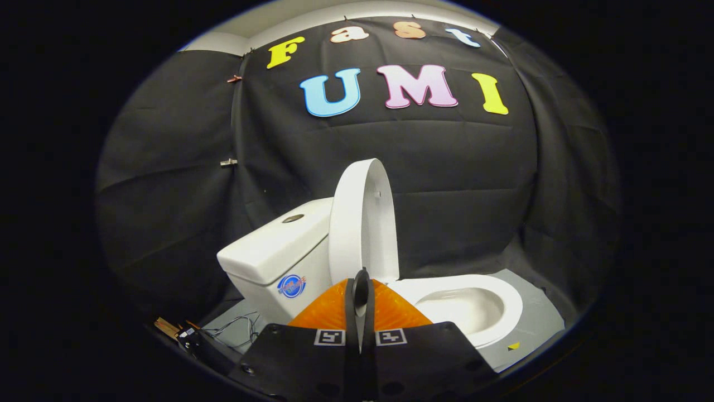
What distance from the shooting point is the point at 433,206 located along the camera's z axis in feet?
2.724

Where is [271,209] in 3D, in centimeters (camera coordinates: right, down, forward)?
(-54.7, 0.9, 100.6)

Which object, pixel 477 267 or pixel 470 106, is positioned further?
pixel 477 267

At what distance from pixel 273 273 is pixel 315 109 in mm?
888

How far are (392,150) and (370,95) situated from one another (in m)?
0.340

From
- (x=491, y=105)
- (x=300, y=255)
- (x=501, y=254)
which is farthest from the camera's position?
(x=501, y=254)

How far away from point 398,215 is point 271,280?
73.3 cm

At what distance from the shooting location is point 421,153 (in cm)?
76.2

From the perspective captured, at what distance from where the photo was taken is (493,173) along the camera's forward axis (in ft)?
2.372

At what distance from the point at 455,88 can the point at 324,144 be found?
2.472ft

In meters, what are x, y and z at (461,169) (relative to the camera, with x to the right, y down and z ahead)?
(0.463, -0.208, 0.750)

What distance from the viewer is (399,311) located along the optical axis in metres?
0.096

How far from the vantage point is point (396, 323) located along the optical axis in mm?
84

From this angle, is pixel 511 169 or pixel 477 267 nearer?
pixel 511 169

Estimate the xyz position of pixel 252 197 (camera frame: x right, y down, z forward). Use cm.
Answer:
(-67.1, -7.7, 97.2)

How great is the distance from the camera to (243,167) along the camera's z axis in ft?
3.008

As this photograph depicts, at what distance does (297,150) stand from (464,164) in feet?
2.690

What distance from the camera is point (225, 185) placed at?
842mm

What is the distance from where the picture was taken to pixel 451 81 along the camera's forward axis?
0.623m

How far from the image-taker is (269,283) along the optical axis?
0.205m

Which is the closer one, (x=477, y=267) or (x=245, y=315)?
(x=245, y=315)

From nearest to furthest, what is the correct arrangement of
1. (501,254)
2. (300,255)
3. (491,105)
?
(300,255) < (491,105) < (501,254)

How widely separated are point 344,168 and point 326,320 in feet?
2.655
